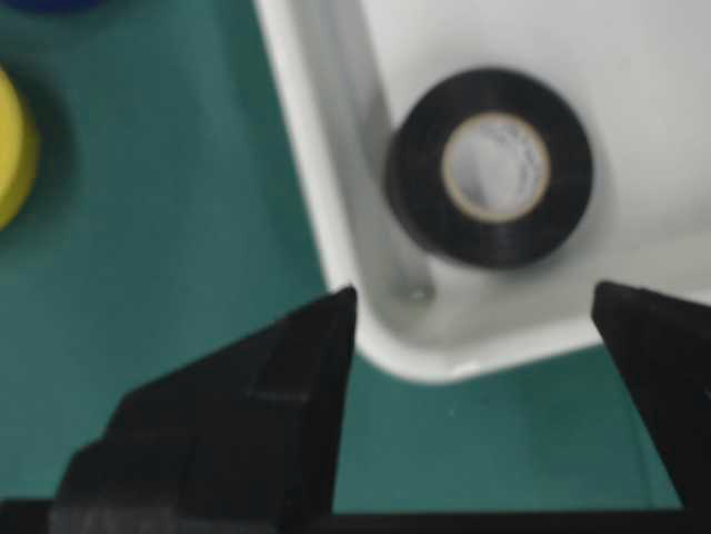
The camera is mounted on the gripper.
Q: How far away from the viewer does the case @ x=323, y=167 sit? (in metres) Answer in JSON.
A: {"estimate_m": 0.219}
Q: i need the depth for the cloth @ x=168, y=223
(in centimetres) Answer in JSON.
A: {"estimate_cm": 25.6}
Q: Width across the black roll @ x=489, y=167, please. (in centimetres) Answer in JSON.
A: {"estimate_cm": 7.2}
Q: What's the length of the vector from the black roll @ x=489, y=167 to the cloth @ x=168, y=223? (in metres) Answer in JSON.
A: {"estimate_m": 0.117}
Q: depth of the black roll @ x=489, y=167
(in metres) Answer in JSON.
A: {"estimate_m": 0.260}
